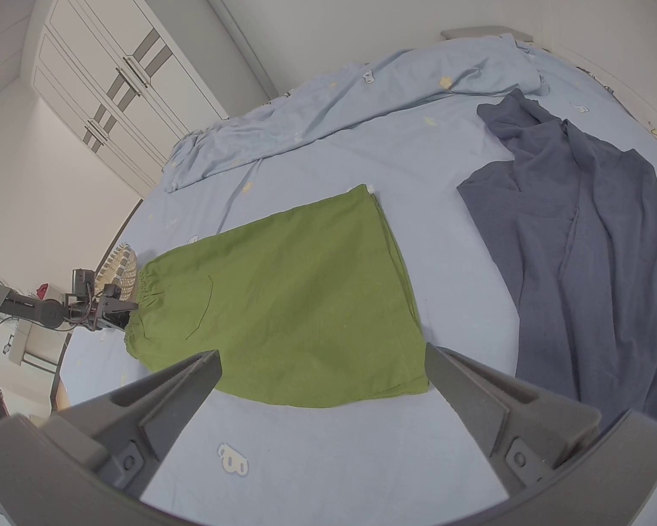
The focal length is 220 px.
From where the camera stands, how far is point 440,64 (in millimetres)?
373

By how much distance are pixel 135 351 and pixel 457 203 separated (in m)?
0.55

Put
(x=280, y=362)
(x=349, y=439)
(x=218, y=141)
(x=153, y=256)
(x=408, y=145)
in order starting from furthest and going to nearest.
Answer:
(x=218, y=141) > (x=153, y=256) > (x=408, y=145) > (x=280, y=362) > (x=349, y=439)

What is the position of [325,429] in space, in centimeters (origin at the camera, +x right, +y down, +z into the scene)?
(-0.1, 16.7, 19.4)

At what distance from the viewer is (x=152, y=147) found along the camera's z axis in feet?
3.92

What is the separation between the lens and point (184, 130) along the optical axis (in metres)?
1.07

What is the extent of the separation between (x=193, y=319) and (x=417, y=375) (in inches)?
12.56

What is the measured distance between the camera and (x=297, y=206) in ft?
1.14

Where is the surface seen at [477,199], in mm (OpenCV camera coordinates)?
(189, -76, 242)

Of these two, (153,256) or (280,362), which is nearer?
(280,362)

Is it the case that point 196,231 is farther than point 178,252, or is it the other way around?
point 196,231

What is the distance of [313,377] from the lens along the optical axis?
209 mm

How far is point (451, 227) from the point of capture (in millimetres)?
252

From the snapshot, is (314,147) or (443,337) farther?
(314,147)

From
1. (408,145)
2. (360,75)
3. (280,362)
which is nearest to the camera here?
(280,362)

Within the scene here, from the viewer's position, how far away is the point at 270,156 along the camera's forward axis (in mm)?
544

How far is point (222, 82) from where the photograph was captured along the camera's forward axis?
91.0 centimetres

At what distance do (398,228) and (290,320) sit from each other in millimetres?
177

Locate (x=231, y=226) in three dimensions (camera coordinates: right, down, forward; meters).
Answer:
(-0.205, -0.074, 0.435)

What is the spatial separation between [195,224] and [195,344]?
35.0 cm

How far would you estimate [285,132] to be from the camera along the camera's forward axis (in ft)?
1.71

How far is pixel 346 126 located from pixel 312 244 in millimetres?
337
